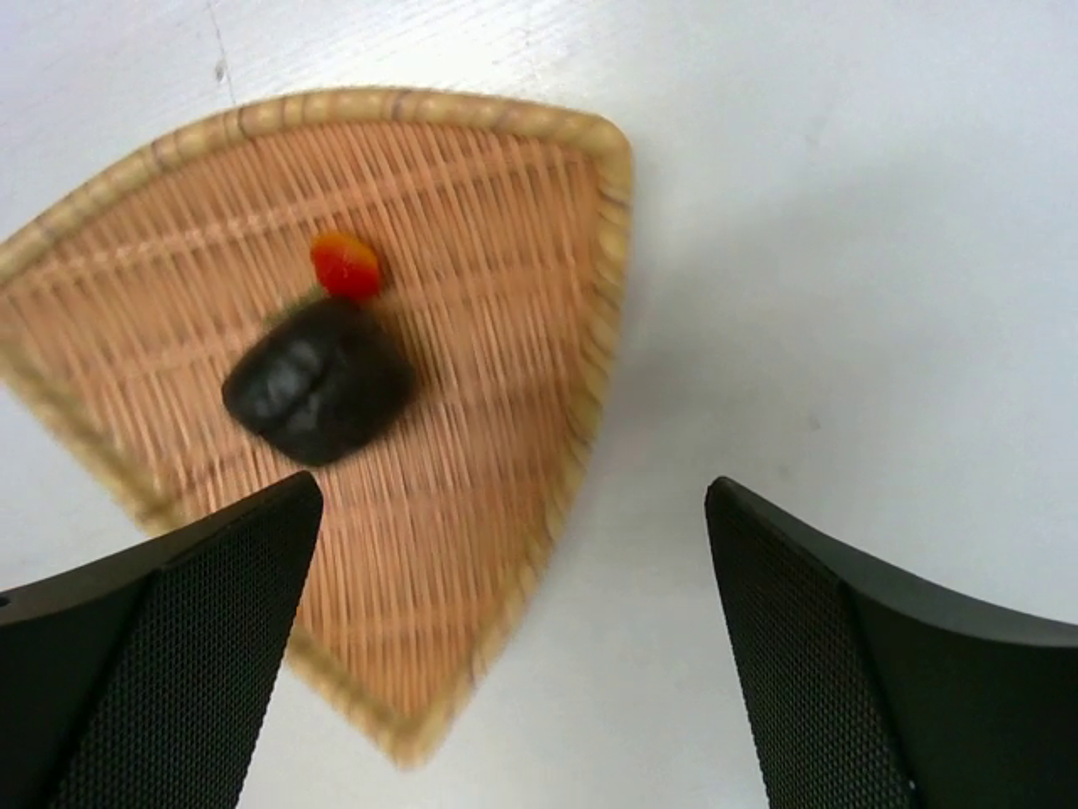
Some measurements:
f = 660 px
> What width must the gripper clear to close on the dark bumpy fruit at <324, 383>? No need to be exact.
Around 5 cm, I'd say.
